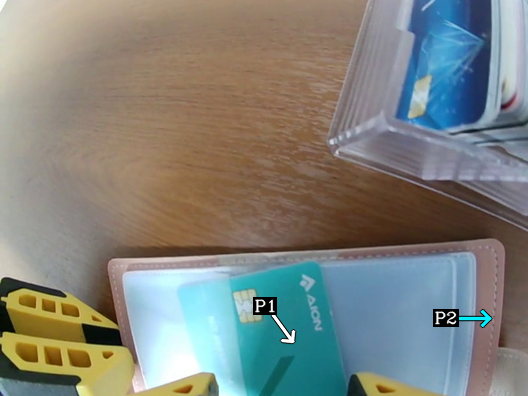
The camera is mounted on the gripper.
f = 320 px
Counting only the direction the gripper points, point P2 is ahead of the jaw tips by 10 mm.
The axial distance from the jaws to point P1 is 17 mm.
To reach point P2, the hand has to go right.
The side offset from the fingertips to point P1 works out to 3 mm left.
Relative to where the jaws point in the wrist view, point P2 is 10 mm up.
